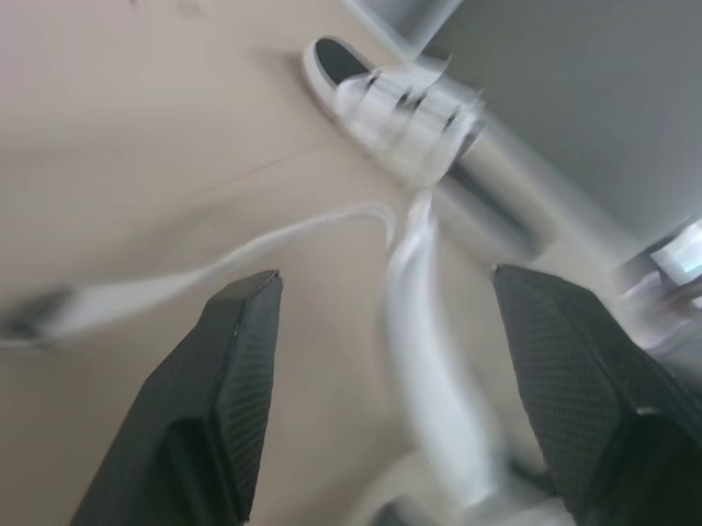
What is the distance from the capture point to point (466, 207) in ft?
1.099

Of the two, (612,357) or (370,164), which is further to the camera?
(370,164)

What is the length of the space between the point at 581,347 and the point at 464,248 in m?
0.292

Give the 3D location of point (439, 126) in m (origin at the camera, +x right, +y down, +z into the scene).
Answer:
(0.065, -0.103, 0.321)

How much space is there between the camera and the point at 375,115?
323 millimetres

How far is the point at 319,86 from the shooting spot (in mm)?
327

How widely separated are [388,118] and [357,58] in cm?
8.2

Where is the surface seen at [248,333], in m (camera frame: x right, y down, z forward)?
(-0.018, 0.012, 0.075)

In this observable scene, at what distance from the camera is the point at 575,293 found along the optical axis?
7.8cm

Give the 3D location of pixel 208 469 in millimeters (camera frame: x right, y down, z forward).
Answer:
(-20, 29, 61)

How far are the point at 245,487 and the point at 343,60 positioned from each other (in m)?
0.350

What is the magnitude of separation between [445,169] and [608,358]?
0.938ft

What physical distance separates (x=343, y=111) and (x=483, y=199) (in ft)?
0.459

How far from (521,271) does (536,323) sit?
1.7 centimetres

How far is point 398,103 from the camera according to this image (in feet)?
1.072

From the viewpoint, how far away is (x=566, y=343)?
70 mm

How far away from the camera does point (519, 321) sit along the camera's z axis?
8.9 centimetres

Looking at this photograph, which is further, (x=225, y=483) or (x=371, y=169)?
(x=371, y=169)

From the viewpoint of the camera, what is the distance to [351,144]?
0.370 meters

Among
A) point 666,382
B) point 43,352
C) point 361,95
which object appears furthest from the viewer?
point 361,95

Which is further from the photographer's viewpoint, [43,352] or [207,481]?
[43,352]

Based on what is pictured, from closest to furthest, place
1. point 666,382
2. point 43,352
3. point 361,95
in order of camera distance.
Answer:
point 666,382, point 43,352, point 361,95

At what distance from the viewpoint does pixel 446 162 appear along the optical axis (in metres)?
0.329
